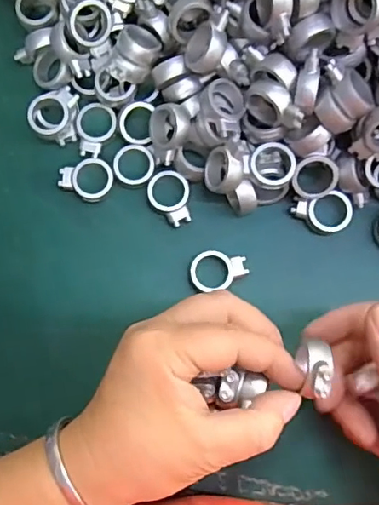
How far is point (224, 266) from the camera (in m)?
0.30
